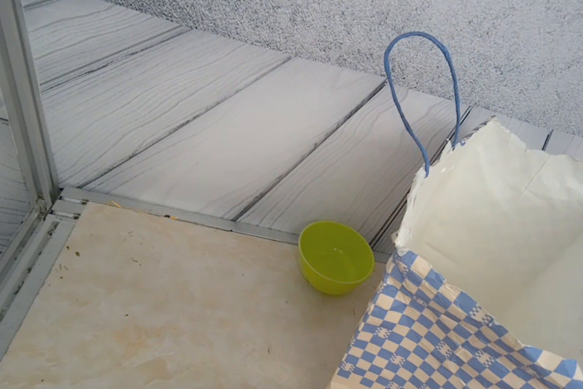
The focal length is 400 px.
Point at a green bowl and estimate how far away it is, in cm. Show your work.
Location: (334, 258)
Opposite edges: (307, 225), (357, 285)
Size in the image = sqrt((357 - 307)^2 + (285 - 225)^2) = 78 px
True size ≈ 10.7 cm
Distance from the camera = focal length * true size / size in the image = 400 * 10.7 / 78 = 54.9 cm
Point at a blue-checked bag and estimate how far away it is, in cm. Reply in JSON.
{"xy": [452, 360], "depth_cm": 30.7}
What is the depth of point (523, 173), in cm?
46.0
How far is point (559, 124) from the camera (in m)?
0.534
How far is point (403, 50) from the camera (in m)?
0.452
